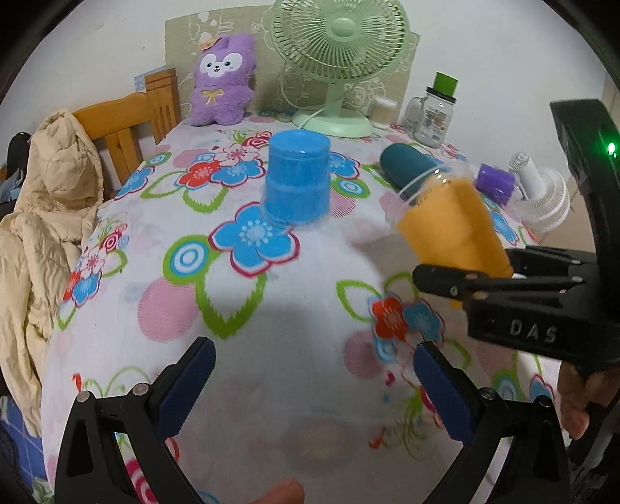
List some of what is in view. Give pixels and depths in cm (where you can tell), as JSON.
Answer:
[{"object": "beige jacket", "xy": [47, 217]}, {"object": "green fan", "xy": [341, 58]}, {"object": "small white fan", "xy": [543, 198]}, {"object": "floral tablecloth", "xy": [271, 310], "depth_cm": 17.4}, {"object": "orange cup", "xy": [453, 233], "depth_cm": 13.0}, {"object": "blue cup", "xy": [298, 178], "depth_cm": 18.6}]

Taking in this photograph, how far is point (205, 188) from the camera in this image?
25.8cm

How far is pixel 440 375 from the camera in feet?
0.25

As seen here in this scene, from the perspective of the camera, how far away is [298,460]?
0.365 ft

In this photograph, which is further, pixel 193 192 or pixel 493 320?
pixel 193 192

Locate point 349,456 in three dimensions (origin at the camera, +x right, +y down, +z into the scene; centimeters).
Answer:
(2.3, 11.7, 11.5)

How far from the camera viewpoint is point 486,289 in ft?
0.30

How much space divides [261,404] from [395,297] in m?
0.13

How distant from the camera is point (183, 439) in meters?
0.11

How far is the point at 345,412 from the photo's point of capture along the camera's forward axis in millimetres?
134

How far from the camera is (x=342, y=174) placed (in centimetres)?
30.4

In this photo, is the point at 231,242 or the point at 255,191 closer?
the point at 231,242

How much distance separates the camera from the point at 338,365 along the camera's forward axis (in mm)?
153

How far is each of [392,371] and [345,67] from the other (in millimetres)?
406

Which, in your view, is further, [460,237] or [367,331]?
[367,331]

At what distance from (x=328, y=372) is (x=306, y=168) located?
0.507 ft

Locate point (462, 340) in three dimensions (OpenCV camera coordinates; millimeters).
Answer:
(131, 60, 172)

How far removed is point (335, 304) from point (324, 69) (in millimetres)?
357
